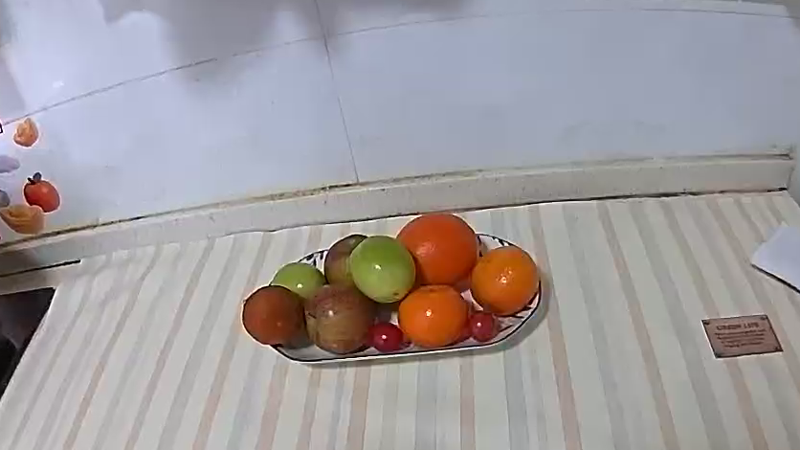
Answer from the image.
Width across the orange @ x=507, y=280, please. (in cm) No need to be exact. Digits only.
6
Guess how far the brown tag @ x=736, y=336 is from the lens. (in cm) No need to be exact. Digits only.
50
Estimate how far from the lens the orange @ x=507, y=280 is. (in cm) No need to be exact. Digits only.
52
